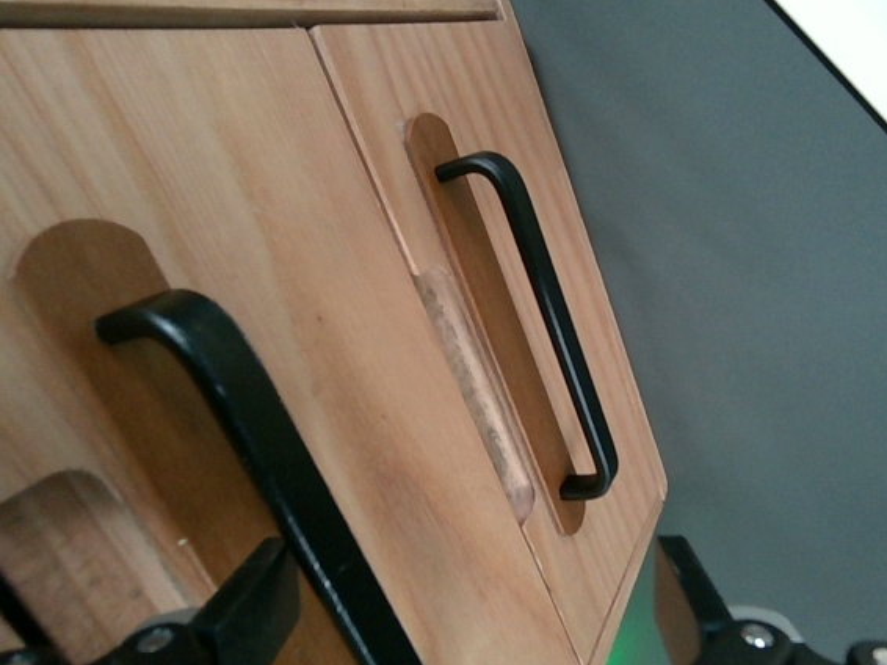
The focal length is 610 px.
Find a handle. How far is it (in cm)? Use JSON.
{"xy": [179, 319], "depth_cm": 12.4}
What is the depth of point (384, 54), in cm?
23.4
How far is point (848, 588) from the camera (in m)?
0.40
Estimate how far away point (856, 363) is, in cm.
33.4
